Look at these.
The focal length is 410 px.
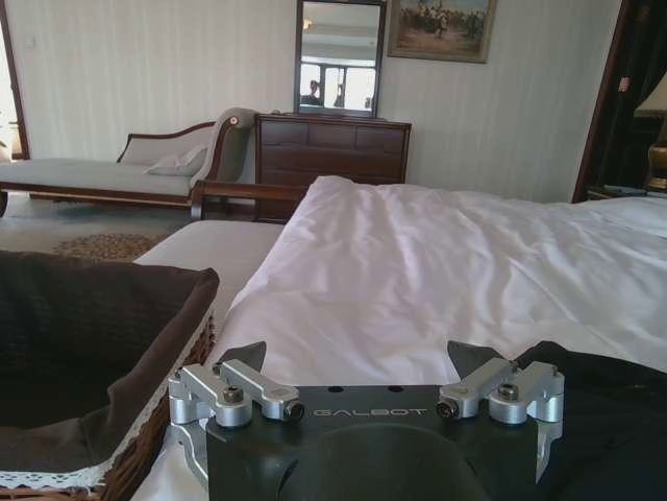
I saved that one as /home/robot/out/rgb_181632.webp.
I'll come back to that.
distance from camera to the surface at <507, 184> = 3.49m
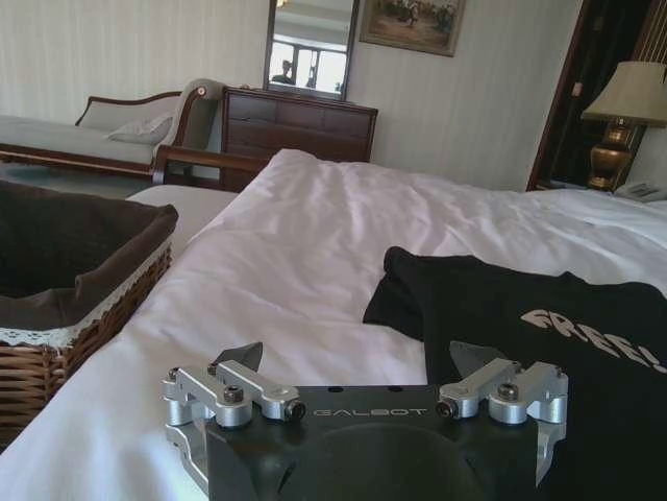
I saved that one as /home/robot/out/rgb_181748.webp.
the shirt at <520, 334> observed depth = 0.44m
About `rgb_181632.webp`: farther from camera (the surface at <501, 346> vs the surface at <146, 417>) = The surface at <501, 346>
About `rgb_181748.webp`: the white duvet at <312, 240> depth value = 0.68m
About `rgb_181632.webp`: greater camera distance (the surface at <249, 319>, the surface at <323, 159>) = The surface at <323, 159>
